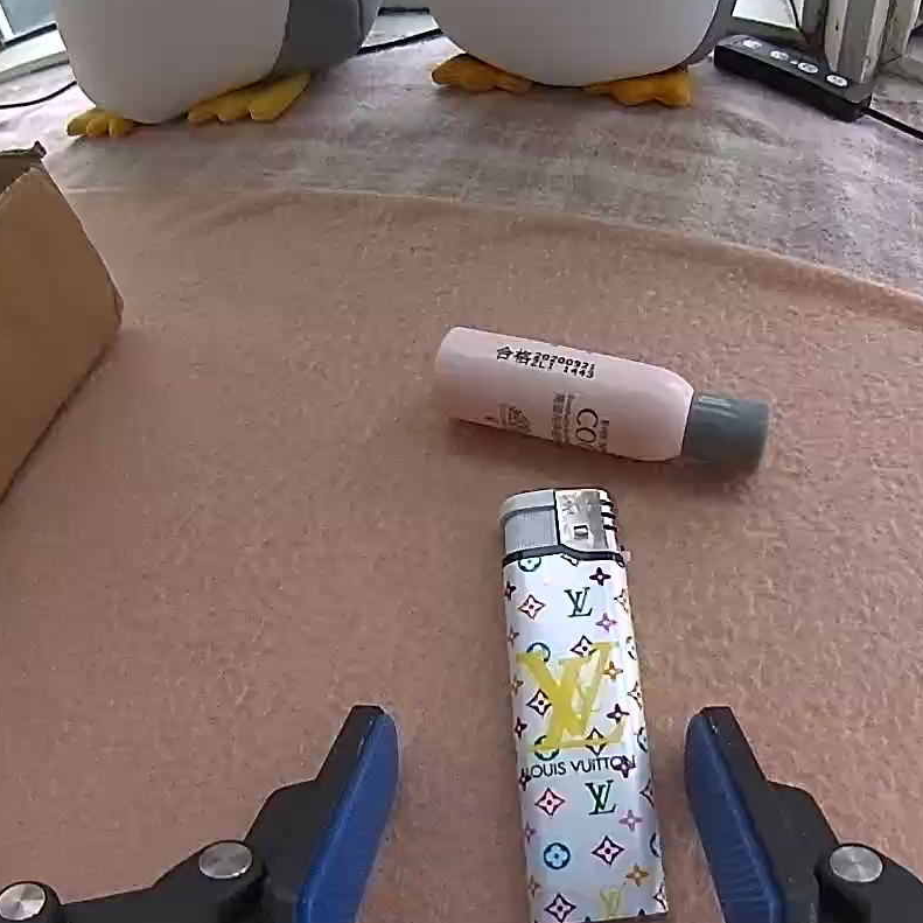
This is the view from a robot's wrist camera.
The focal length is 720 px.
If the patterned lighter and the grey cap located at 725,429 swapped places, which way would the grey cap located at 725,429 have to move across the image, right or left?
left
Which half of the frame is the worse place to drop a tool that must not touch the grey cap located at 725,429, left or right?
right
